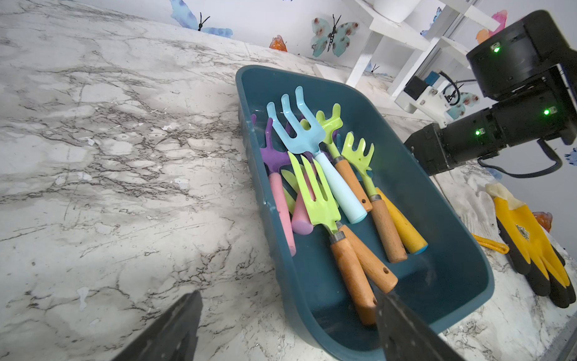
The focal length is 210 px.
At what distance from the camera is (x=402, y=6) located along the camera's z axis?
397 millimetres

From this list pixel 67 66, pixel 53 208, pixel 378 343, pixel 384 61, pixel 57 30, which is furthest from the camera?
pixel 384 61

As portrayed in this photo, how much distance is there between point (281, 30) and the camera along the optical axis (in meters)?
0.55

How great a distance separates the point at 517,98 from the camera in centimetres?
23.4

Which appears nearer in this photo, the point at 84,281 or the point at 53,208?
the point at 84,281

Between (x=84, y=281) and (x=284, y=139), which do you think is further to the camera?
(x=284, y=139)

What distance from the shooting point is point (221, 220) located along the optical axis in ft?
0.76

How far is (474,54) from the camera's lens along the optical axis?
245mm

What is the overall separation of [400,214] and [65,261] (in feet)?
1.16

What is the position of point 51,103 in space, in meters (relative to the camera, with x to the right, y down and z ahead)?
(-0.273, -0.083, 0.242)

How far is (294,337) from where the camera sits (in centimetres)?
18.9

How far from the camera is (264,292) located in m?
0.20

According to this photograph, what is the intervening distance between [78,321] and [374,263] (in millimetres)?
252

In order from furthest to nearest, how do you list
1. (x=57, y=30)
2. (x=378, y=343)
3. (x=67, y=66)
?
1. (x=57, y=30)
2. (x=67, y=66)
3. (x=378, y=343)

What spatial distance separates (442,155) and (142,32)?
1.755 feet

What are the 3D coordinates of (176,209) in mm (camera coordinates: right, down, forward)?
(-118, 29, 220)

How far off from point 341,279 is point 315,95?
0.28 meters

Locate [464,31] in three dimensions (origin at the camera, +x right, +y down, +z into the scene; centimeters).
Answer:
(52.9, -42.0, 64.0)

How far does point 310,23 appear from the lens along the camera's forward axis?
1.870 feet

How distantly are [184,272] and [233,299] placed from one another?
1.99 inches

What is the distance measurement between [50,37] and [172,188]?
296mm

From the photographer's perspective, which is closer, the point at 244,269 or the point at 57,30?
the point at 244,269

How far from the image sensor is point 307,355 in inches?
7.27
